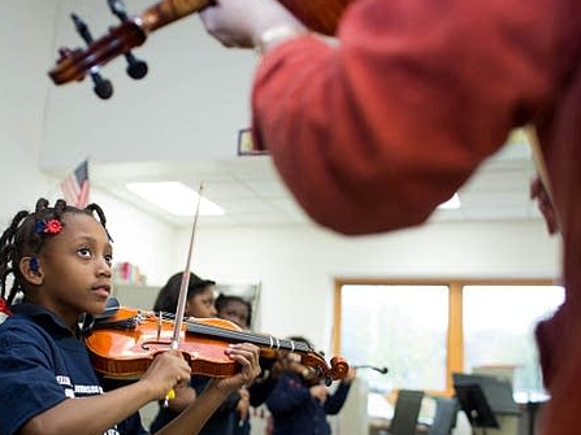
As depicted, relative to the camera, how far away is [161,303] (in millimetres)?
3365

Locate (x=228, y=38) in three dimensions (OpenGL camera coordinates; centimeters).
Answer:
(-6, 18, -70)

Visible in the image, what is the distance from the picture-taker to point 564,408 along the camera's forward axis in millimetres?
501

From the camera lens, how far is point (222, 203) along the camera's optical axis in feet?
22.7

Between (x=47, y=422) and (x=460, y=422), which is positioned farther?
(x=460, y=422)

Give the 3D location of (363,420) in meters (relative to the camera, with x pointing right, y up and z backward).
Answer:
(0.57, -1.59, -5.58)

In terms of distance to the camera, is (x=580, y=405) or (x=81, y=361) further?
(x=81, y=361)

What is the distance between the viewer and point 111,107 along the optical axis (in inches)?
211

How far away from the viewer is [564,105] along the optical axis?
0.53 meters

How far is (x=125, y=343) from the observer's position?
1.78m

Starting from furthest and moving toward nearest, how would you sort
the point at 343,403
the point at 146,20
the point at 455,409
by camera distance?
the point at 455,409
the point at 343,403
the point at 146,20

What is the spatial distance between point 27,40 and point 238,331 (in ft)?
12.7

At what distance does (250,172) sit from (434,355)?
3.29 m

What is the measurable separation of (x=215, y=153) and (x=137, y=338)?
10.9ft

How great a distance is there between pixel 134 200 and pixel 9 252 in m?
5.26

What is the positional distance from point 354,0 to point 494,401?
4.48m

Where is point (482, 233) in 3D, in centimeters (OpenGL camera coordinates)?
(196, -16, -733)

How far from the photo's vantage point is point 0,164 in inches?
195

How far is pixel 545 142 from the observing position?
22.3 inches

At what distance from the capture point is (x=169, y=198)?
682 cm

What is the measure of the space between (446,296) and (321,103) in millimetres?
7430

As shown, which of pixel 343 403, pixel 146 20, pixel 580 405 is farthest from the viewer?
pixel 343 403

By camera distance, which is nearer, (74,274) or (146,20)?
(146,20)
